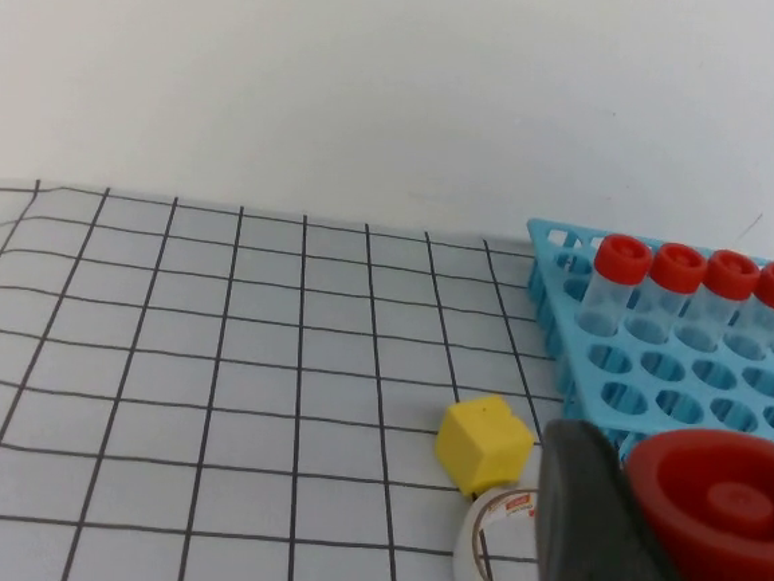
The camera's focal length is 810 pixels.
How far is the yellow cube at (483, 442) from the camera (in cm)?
47.2
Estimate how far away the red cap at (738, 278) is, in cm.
47.4
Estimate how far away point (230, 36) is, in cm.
58.9
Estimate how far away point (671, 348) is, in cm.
52.2
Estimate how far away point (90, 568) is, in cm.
37.5
